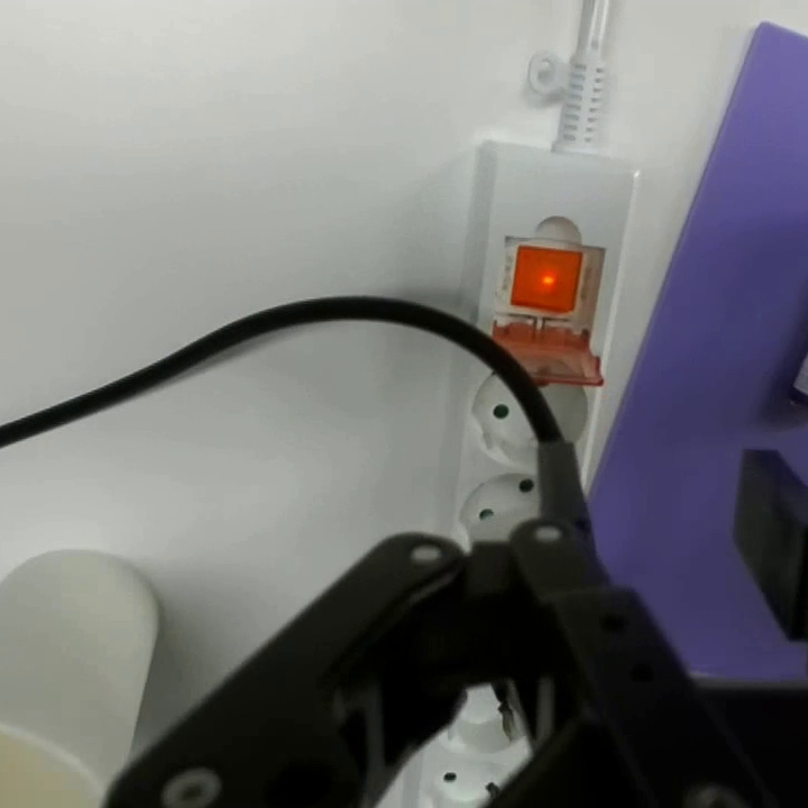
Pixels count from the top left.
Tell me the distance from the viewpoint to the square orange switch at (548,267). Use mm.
around 268 millimeters
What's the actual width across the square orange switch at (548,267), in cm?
around 2.1 centimeters
